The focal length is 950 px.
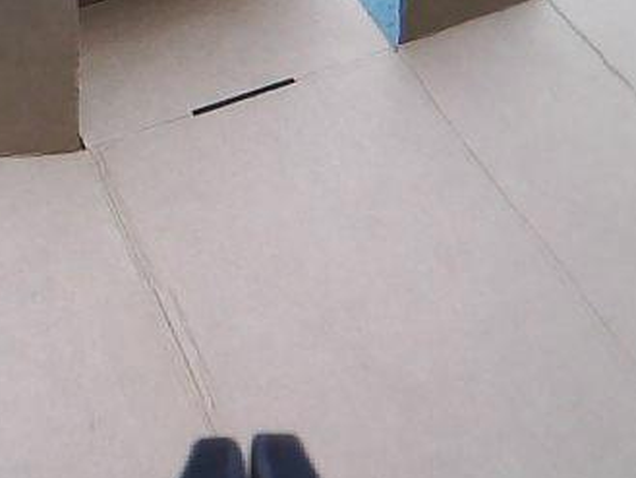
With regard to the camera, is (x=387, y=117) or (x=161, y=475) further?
(x=387, y=117)

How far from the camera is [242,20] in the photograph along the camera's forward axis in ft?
1.807

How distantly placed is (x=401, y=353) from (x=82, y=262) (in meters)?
0.152

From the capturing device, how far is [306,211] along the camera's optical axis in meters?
0.467

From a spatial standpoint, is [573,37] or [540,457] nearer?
[540,457]

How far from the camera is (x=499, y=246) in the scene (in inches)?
18.07

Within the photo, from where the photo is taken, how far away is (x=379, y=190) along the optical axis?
0.476m

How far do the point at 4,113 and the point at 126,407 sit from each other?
0.170 m

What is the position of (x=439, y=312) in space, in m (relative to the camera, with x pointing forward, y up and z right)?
(0.435, -0.033, 0.054)

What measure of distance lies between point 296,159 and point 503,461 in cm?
18.2

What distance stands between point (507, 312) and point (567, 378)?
3.9cm

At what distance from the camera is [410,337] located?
16.79 inches

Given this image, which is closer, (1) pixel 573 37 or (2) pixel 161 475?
(2) pixel 161 475

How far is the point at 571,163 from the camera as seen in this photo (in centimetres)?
49.2

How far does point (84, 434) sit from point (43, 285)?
0.080 metres

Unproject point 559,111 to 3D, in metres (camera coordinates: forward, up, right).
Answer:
(0.514, 0.067, 0.125)

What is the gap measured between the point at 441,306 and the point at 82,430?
0.551 feet

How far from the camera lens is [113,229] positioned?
452 mm

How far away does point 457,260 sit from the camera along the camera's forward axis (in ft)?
1.486

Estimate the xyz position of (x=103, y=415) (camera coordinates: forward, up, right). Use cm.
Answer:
(39.0, -7.3, -8.9)

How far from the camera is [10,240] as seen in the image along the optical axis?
440 millimetres
